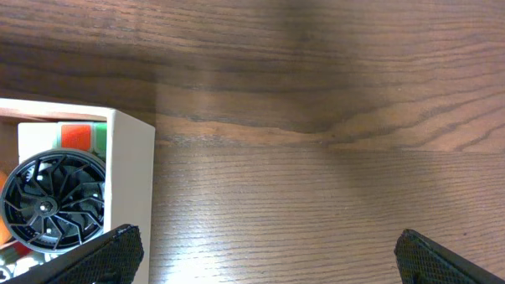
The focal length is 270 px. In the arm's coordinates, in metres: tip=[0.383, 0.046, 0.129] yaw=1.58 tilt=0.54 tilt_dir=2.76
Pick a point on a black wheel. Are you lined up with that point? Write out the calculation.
Black wheel: pixel (53, 192)
Spot straight below the gripper: (229, 201)
Offset right in the picture ≈ -0.093 m
Offset up in the picture ≈ 0.016 m
Picture right, in the arm's axes = (cos(yaw), sin(yaw)) = (cos(1.58), sin(1.58)) = (-0.009, 1.000)
Picture up, in the arm's axes = (-sin(yaw), cos(yaw)) = (-1.000, -0.009)
Move = offset right · picture right + offset up · picture up = -0.093 · (-0.009, 1.000) + 0.016 · (-1.000, -0.009) = (-0.015, -0.093) m
Target = tip + move = (0.383, 0.046) + (-0.015, -0.093) = (0.368, -0.047) m
Distance to move = √((-0.015)² + (-0.093)²) = 0.094 m
Lined up (within 0.02 m)? 0.094 ≥ 0.02, so no
